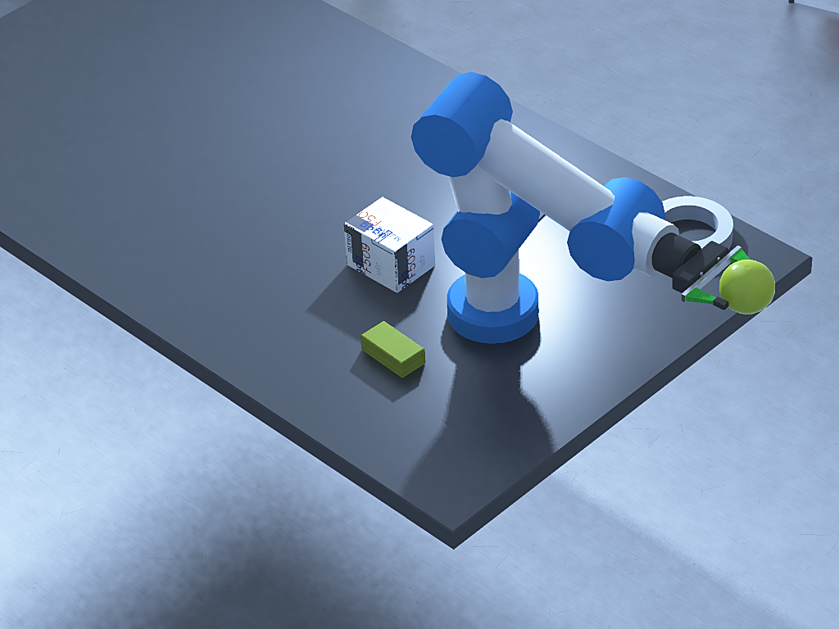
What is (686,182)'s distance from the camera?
4.393 m

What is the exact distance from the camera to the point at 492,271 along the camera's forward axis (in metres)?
3.093

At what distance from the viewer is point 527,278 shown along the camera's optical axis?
10.527ft

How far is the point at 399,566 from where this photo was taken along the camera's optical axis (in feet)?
12.210

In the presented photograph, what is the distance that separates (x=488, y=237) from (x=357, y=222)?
0.253m

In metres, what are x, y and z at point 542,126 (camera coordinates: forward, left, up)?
(3.513, -0.171, 0.260)

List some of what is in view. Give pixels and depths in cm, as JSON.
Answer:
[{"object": "box", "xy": [389, 244], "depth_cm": 321.7}]

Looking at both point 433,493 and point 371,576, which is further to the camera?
point 371,576

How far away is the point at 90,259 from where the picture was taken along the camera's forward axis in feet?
10.921

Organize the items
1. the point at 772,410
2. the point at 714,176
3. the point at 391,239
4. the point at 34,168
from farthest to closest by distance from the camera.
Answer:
the point at 714,176
the point at 772,410
the point at 34,168
the point at 391,239

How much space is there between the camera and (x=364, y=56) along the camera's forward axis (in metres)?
3.658

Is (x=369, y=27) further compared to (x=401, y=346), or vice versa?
(x=369, y=27)

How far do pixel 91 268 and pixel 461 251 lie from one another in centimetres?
52.7

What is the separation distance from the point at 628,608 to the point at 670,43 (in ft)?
4.686

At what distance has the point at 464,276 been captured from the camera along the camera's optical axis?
3.217m

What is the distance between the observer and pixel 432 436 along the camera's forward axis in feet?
9.993

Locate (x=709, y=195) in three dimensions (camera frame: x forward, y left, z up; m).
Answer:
(4.363, -0.498, 0.205)

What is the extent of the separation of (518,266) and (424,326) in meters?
0.148
